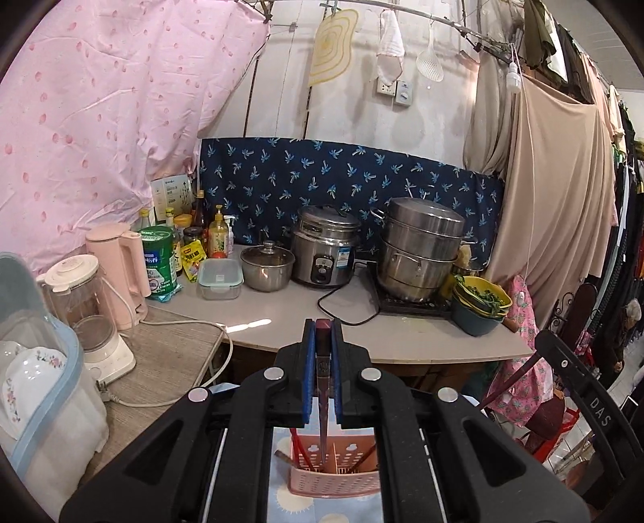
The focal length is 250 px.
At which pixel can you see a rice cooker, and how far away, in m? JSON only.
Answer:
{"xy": [324, 251], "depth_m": 0.825}

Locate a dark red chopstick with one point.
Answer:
(323, 398)

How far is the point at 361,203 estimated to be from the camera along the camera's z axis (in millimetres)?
1041

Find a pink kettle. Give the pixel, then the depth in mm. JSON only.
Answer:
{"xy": [117, 269], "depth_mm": 418}

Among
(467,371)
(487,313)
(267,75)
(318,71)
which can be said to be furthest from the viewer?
(267,75)

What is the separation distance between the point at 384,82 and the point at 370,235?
2.236ft

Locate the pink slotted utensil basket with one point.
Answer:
(333, 480)

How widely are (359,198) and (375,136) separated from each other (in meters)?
0.324

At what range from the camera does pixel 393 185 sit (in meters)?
1.004

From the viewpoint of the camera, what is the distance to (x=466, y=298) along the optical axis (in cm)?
72.5

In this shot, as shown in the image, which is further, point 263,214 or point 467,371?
point 263,214

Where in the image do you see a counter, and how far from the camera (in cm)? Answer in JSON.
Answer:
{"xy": [402, 338], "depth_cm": 69.4}

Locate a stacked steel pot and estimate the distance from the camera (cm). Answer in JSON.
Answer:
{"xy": [421, 250], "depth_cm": 73.0}

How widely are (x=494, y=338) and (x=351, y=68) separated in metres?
1.302

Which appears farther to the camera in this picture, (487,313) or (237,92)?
(237,92)

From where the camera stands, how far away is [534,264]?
941 millimetres

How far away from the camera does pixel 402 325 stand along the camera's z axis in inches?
29.61

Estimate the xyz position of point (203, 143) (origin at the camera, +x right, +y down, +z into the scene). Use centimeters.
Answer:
(-54.5, -53.6, 94.4)

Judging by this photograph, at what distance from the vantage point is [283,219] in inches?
43.43

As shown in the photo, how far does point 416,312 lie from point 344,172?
62.4cm

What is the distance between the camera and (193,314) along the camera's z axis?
635 mm

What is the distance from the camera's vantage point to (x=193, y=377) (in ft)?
1.356

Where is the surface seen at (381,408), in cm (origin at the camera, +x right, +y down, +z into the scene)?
(1.7, 4.2, 6.0)
